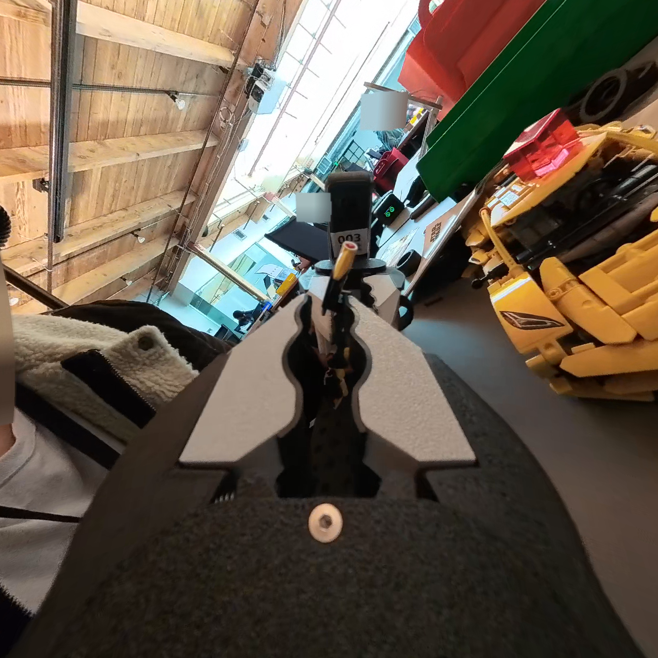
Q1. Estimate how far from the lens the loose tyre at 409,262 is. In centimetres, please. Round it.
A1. 45

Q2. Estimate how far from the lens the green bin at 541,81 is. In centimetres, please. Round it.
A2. 35

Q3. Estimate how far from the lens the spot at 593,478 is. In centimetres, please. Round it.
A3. 12

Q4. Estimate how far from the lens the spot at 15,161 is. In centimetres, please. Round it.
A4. 258

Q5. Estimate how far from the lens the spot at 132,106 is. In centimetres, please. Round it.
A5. 335

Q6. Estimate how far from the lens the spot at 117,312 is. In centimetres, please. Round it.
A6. 35

